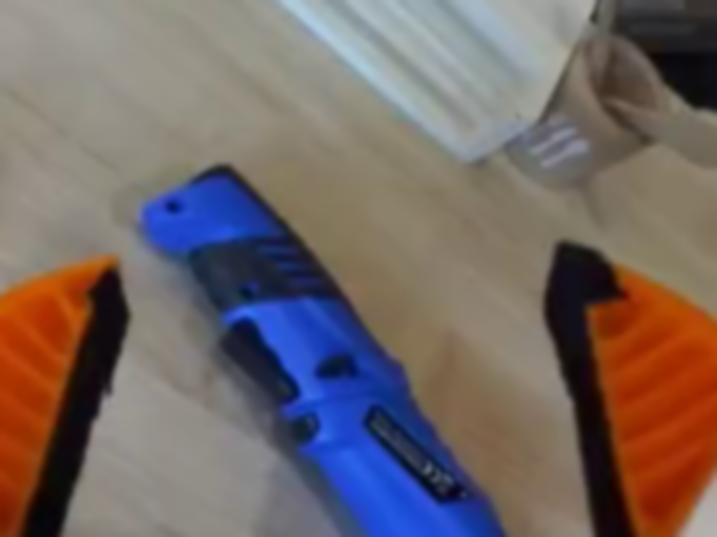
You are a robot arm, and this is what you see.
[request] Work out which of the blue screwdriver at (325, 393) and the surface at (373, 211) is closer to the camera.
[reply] the blue screwdriver at (325, 393)
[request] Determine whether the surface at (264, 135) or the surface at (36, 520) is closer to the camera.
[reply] the surface at (36, 520)
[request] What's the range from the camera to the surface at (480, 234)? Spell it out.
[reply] forty-six centimetres
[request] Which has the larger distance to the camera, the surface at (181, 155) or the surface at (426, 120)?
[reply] the surface at (426, 120)
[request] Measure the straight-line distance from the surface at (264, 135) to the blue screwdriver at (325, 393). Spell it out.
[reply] thirteen centimetres
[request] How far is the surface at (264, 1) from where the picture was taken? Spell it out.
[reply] forty-three centimetres
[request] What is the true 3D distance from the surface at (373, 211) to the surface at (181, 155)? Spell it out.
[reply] nine centimetres
